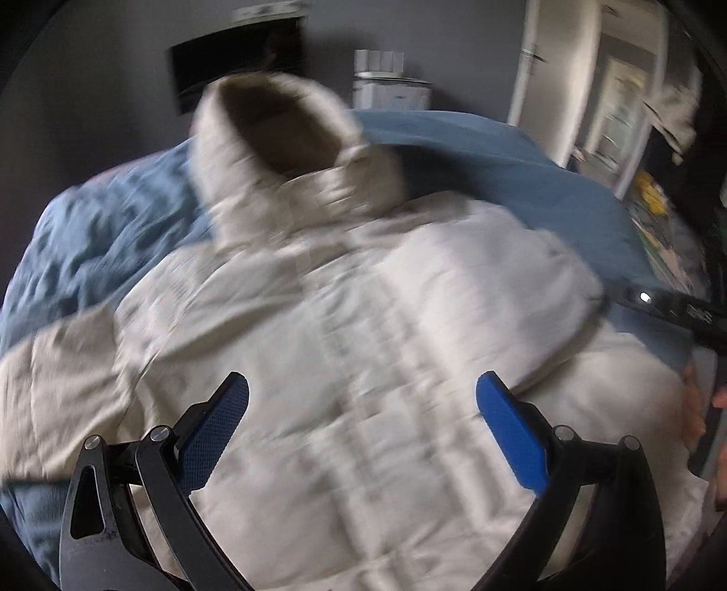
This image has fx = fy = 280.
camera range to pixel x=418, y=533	142 mm
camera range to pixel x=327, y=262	320 mm
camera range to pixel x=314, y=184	305 mm
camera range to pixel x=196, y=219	381 mm
